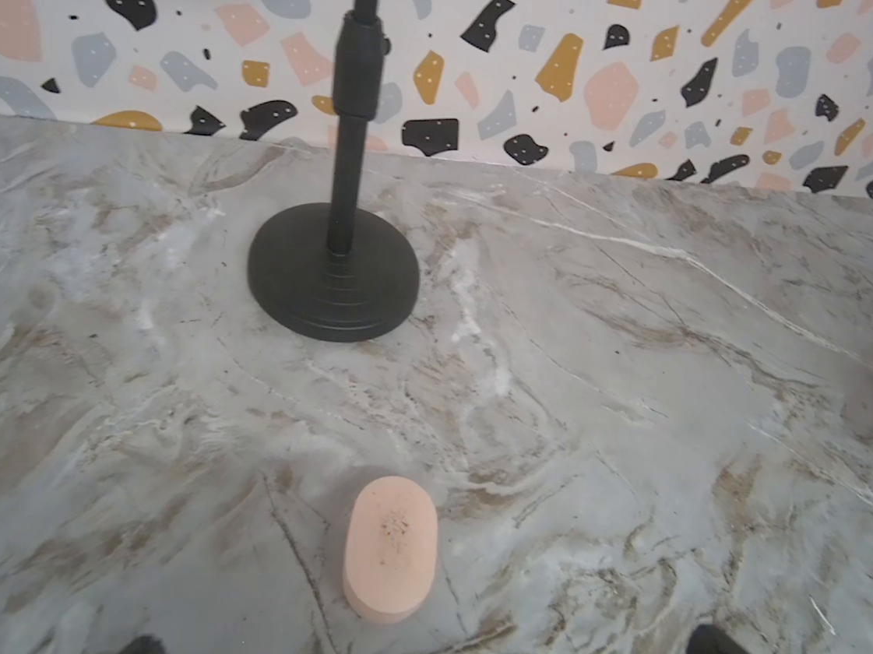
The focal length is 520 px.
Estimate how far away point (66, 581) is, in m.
0.219
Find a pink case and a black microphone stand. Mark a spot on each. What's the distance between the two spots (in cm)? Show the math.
Pink case: at (388, 558), depth ≈ 22.7 cm
Black microphone stand: at (336, 271), depth ≈ 33.7 cm
Difference in the image plane ≈ 14.1 cm
Depth difference = 33.7 - 22.7 = 11.0 cm
Distance = √(difference in the image plane² + depth difference²) = √(14.1² + 11.0²) = 17.9 cm
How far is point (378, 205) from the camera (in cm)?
41.8
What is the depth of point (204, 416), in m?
0.277
